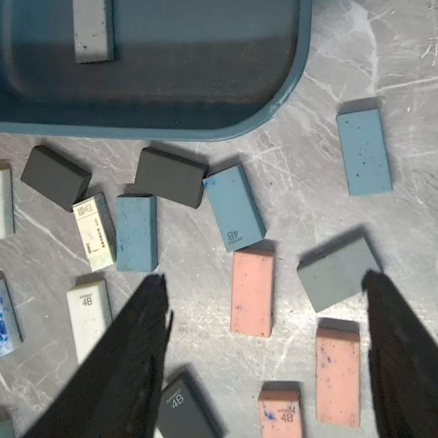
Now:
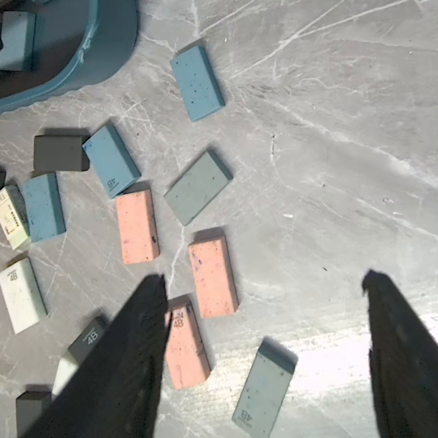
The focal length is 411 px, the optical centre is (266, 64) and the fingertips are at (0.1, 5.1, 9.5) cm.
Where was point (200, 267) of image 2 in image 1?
[328, 365]
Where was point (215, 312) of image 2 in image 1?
[335, 420]
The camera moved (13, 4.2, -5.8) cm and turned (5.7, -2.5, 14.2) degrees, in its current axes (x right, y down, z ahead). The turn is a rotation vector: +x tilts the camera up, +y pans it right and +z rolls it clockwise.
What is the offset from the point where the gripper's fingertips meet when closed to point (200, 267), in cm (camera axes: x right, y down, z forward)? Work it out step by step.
In image 1: (328, 365)
Lens distortion: small
With the camera's turn undone = (328, 365) rotated by (-5.7, 2.5, -14.2) degrees = (437, 407)
Parallax in x = 437 - 200 = 237 px
Pixels from centre = 437 - 266 = 171 px
Depth = (focal length * move right - pixels from centre * move ahead) / parallax = (411 * 13 - 171 * (-5.8)) / 237 = (5343 - (-991.8)) / 237 = 6334.8 / 237 = 26.7 cm
Right of the camera ~ -4.3 cm
Down from the camera ~ 12.4 cm
Offset = (right, down, depth) - fingertips = (-4.3, 12.4, 26.7) - (0.1, 5.1, 9.5) = (-4.4, 7.3, 17.2) cm
Would the fingertips close on that exact spot? no
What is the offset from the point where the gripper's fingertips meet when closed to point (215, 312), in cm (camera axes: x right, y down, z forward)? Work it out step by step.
In image 1: (335, 420)
Lens distortion: small
With the camera's turn undone = (335, 420) rotated by (-5.7, 2.5, -14.2) degrees = (462, 469)
Parallax in x = 462 - 215 = 247 px
Pixels from centre = 462 - 266 = 196 px
Depth = (focal length * move right - pixels from centre * move ahead) / parallax = (411 * 13 - 196 * (-5.8)) / 247 = (5343 - (-1136.8)) / 247 = 6479.8 / 247 = 26.2 cm
Right of the camera ~ -3.3 cm
Down from the camera ~ 14.8 cm
Offset = (right, down, depth) - fingertips = (-3.3, 14.8, 26.2) - (0.1, 5.1, 9.5) = (-3.4, 9.7, 16.7) cm
Would the fingertips close on that exact spot? no
